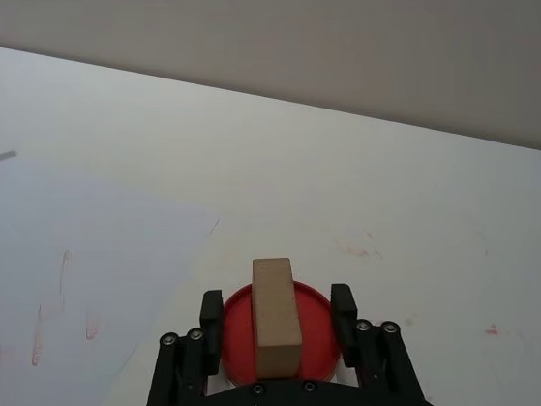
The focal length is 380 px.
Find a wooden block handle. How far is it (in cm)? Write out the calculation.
Pixel: (276, 311)
Edges: (254, 319), (298, 316)
Span in pixels = √((298 − 254)² + (319 − 316)²) = 44 px
Physical span ≈ 1.7 cm
Distance from the camera = focal length × physical span ÷ span in pixels = 380 × 1.7 ÷ 44 = 14.7 cm
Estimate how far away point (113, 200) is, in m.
0.28
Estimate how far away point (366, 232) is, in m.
0.27
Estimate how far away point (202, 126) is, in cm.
35.4
